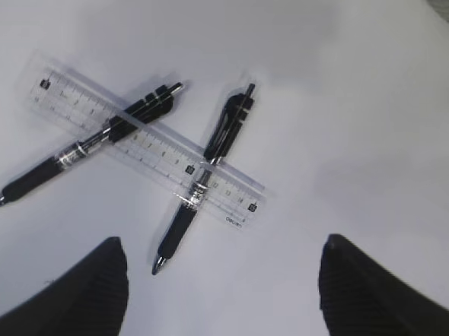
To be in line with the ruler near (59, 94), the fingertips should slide 10 cm to the left.
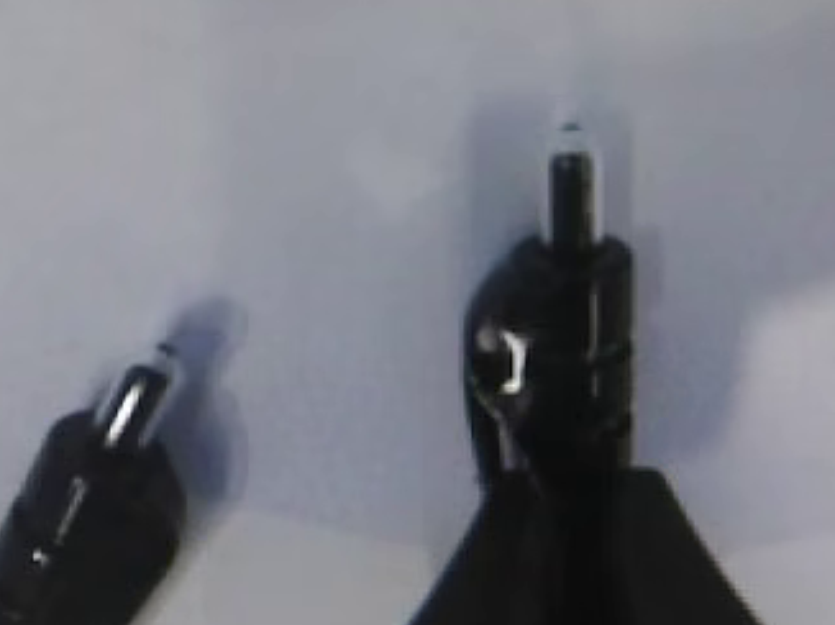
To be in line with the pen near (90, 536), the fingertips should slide 4 cm to the left.
